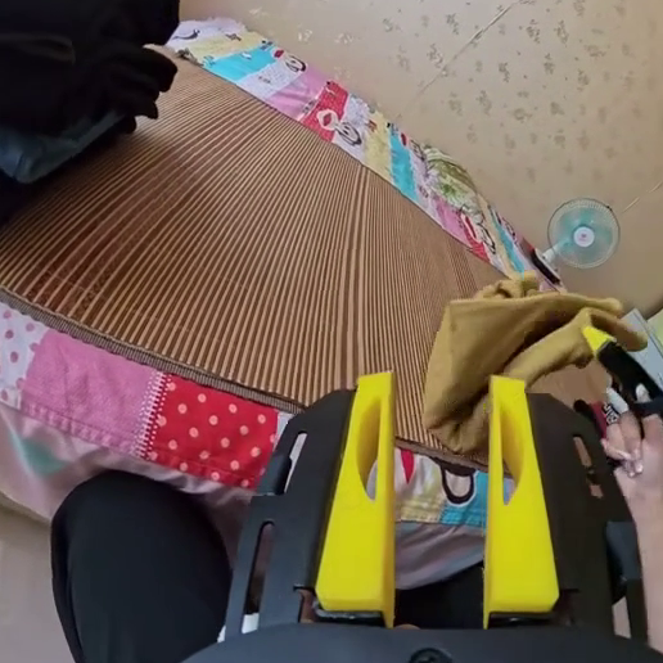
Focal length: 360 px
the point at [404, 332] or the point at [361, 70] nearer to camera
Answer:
The point at [404, 332].
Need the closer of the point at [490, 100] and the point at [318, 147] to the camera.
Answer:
The point at [318, 147].
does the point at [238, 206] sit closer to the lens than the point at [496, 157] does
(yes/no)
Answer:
Yes.
